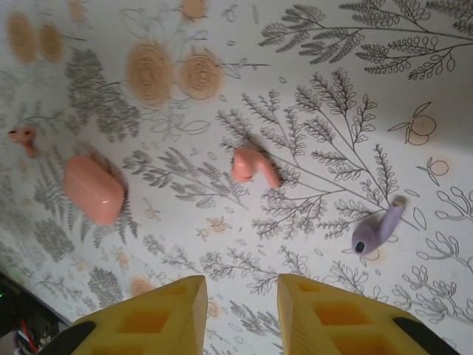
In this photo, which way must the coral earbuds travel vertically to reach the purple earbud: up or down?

down

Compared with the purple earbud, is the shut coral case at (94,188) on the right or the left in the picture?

left

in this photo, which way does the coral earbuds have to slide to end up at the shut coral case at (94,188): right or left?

left

